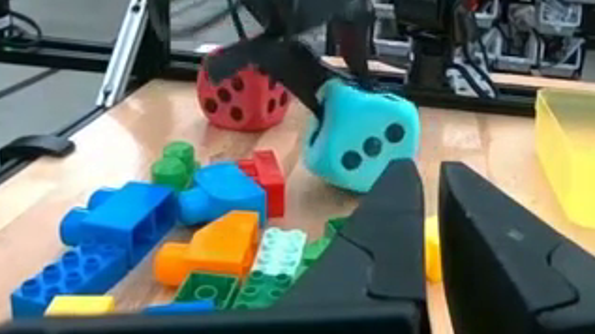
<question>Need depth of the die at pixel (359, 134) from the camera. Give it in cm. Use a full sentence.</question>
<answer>In this image, the depth of the die at pixel (359, 134) is roughly 51.2 centimeters.</answer>
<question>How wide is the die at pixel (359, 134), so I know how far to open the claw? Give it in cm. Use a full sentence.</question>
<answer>The die at pixel (359, 134) measures 9.4 centimeters across.</answer>
